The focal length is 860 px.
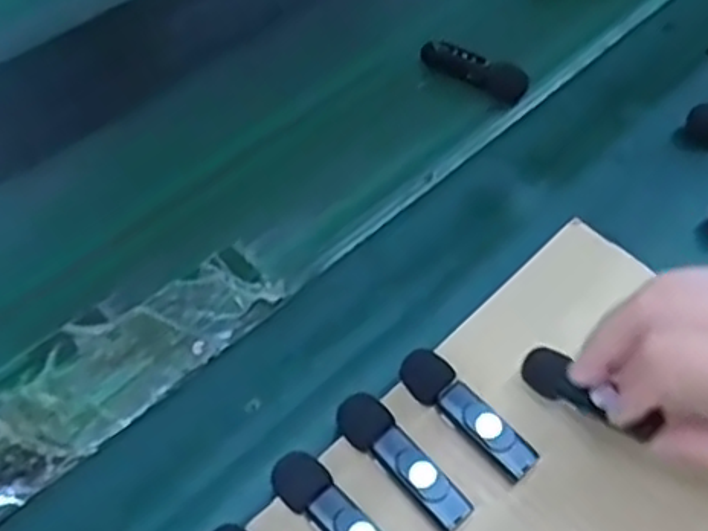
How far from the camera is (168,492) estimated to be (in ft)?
1.135

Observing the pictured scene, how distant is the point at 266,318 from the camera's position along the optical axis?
39.8cm

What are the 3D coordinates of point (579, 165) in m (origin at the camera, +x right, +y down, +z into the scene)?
(0.118, -0.053, 0.440)

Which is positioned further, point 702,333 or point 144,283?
point 144,283

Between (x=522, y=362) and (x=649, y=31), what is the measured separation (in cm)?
24.9

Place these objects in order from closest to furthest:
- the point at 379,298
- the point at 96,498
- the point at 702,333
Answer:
the point at 702,333 → the point at 96,498 → the point at 379,298

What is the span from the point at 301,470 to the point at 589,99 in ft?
0.887

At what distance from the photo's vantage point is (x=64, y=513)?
1.143 ft

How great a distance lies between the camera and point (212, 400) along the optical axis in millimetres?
369

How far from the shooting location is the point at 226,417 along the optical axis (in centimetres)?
36.3

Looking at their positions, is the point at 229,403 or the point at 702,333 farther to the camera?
the point at 229,403

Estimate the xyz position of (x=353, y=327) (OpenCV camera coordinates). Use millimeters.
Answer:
(0, 27, 379)

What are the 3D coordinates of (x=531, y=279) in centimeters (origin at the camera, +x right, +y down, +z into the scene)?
(8.1, 0.7, 38.7)

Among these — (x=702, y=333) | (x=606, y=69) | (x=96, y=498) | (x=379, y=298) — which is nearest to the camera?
(x=702, y=333)

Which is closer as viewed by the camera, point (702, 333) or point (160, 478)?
point (702, 333)

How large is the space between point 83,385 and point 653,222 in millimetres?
278

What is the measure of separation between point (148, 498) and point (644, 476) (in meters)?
0.198

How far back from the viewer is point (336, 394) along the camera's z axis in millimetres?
357

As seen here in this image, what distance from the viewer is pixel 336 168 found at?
47.3 cm

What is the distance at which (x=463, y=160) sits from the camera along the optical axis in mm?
455

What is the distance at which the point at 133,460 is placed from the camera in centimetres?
35.9

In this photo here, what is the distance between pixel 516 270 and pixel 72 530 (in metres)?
0.212

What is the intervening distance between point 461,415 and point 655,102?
23.5cm
